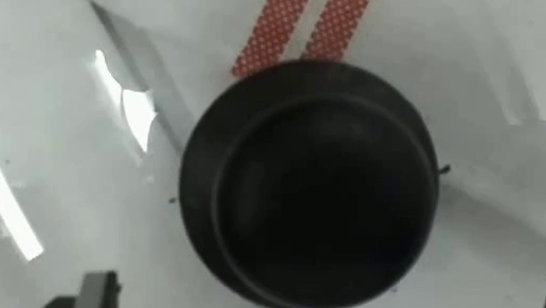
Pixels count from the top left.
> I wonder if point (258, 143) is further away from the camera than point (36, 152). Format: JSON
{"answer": false}
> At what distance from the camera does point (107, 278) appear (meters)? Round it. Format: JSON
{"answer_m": 0.15}
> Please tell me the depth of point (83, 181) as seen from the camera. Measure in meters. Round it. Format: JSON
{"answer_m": 0.22}
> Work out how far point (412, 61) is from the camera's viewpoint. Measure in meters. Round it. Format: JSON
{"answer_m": 0.23}
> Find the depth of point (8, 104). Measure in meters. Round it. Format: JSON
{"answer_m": 0.22}
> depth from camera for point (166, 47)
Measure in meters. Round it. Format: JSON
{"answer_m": 0.22}
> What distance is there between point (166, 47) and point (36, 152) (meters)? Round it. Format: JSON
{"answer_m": 0.05}
